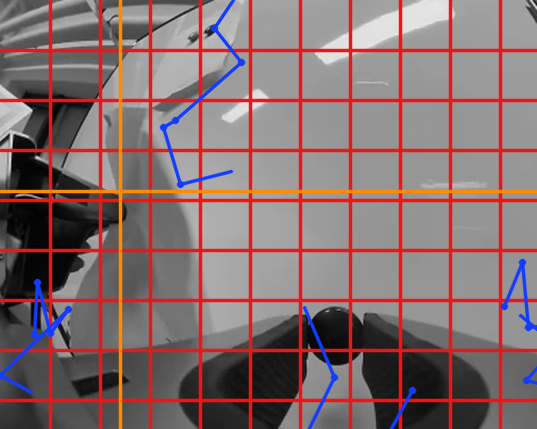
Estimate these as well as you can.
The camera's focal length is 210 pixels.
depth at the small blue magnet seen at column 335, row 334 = 0.096m.
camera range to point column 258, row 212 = 0.179m.
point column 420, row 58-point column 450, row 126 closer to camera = Point column 450, row 126.
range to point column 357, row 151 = 0.150m.
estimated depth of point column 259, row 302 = 0.158m.
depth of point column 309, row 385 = 0.125m.
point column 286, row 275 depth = 0.153m.
